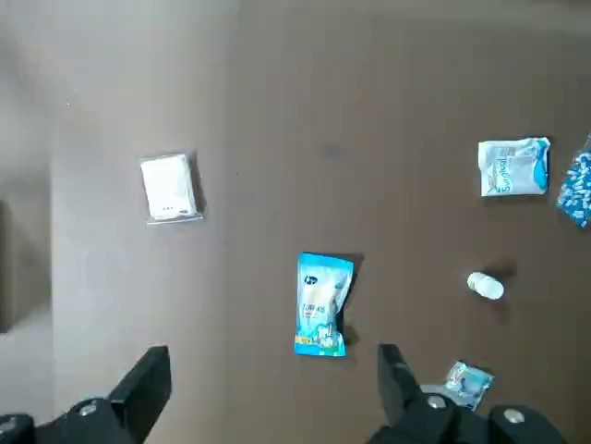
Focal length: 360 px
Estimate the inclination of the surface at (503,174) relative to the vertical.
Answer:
around 79 degrees
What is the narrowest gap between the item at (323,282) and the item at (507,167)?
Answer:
around 242 mm
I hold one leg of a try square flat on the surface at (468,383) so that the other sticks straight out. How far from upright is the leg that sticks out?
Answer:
around 2 degrees
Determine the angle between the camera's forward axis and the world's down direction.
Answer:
around 6 degrees
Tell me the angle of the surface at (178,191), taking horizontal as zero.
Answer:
around 3 degrees
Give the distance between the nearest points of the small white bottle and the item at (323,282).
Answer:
around 197 mm
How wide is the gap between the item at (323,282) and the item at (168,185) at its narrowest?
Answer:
around 175 mm
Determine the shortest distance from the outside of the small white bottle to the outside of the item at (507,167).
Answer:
around 129 mm
